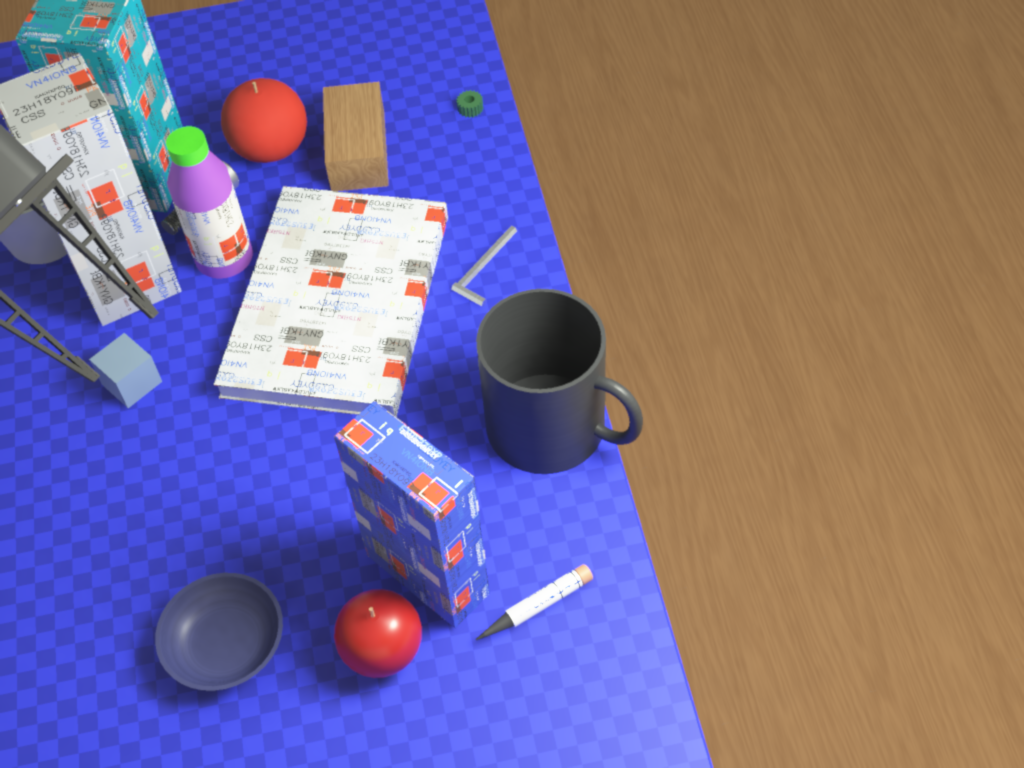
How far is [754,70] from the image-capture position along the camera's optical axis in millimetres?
2402

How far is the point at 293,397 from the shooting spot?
1108 mm

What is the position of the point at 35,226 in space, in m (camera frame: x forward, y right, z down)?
(1.164, -0.390, -0.129)

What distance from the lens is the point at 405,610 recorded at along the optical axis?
96.0 cm

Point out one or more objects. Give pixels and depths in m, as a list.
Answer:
- marker (540, 600): 0.997 m
- box (94, 181): 1.055 m

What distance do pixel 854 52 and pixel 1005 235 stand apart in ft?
1.474

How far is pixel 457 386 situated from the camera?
112.0 cm

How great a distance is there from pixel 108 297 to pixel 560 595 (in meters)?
0.447

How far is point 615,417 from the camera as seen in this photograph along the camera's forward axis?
2.017 meters

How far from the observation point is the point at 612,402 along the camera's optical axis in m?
2.032

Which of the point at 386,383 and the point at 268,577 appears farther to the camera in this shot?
the point at 386,383

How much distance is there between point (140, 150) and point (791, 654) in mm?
1057

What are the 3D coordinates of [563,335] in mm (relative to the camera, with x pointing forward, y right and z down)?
(1070, 39, -37)

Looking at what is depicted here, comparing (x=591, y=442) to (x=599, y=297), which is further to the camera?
(x=599, y=297)

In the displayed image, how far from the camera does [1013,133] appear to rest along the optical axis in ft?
7.518

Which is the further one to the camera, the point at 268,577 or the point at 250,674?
the point at 268,577

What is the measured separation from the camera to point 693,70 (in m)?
2.409

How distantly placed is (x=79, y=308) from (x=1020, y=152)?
5.334 feet
